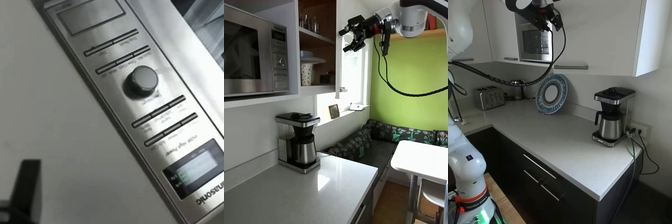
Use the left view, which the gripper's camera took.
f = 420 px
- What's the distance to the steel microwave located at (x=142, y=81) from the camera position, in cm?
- ~40.7 centimetres
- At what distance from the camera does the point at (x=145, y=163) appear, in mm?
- ~391 millimetres
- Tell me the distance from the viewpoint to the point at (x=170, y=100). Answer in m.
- ~0.425 metres
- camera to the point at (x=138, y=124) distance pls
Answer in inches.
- ~15.8 inches
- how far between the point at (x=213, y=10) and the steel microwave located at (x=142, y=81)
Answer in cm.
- ~14.7 centimetres
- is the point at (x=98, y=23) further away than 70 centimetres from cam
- no
